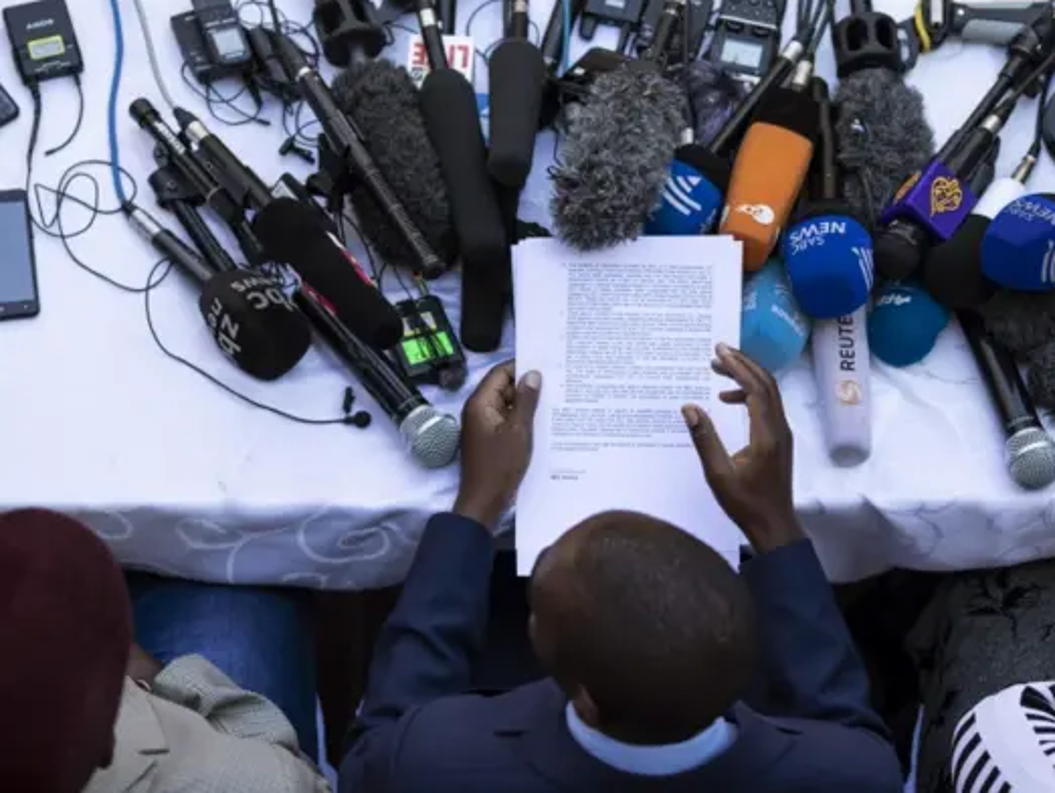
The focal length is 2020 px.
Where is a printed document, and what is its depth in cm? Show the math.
Location: (625, 383)
Opposite edges: (613, 508), (645, 237)
Span in pixels = sqrt((645 - 613)**2 + (508 - 237)**2) = 273 px
Actual span ~ 24.8 cm
Depth = focal length * actual span / span in pixels = 2020 * 24.8 / 273 = 183.5 cm
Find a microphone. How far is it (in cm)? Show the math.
Location: (467, 191)
Opposite edges: (427, 5), (496, 348)
Span in pixels = sqrt((496 - 427)**2 + (348 - 5)**2) = 350 px
Actual span ~ 33.0 cm
Depth = focal length * actual span / span in pixels = 2020 * 33.0 / 350 = 190.5 cm
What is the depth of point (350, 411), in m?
1.866
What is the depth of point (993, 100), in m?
1.995
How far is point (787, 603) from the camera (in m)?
1.757
